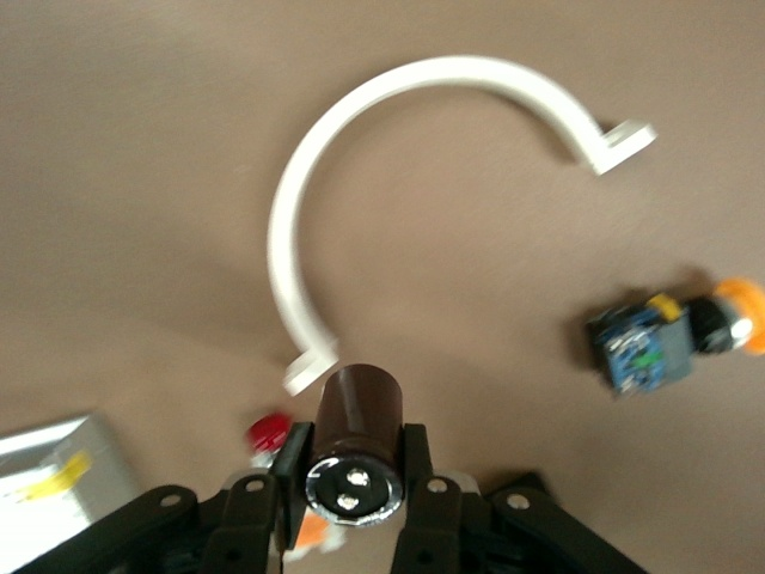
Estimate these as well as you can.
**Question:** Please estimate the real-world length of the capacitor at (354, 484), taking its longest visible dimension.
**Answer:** 2.1 in

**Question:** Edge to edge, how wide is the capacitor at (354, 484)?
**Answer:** 1.0 in

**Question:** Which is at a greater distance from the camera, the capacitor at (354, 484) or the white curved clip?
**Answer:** the white curved clip

